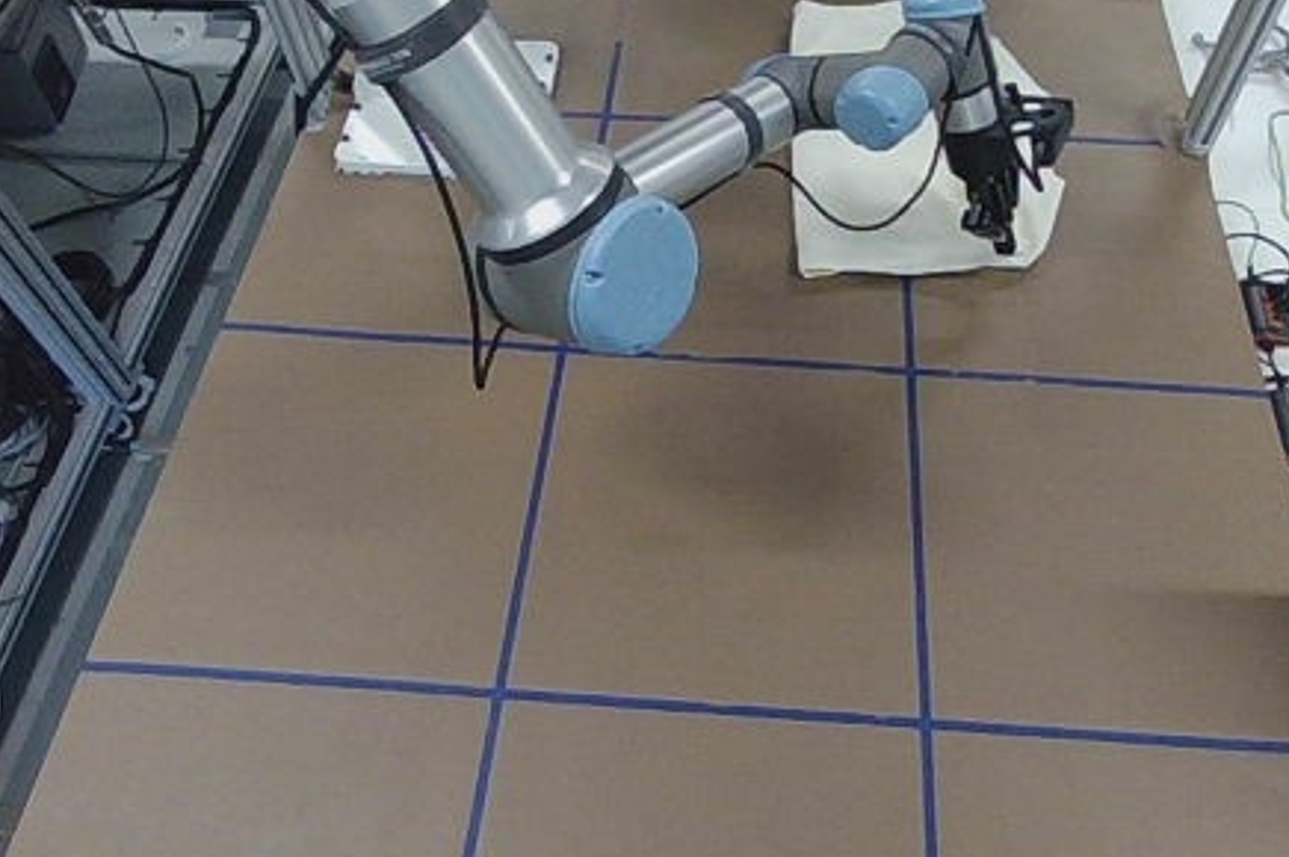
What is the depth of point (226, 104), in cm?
258.2
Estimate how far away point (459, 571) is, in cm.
109.7
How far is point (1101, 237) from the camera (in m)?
1.360
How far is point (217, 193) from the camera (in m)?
2.489
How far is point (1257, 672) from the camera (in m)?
1.038
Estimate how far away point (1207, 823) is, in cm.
95.8
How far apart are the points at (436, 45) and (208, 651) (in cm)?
67.6
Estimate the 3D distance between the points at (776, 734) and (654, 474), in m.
0.301
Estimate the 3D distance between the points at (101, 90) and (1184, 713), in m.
2.680
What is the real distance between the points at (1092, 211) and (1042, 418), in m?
0.338
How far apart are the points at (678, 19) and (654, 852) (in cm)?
116.6
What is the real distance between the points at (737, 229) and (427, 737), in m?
0.699
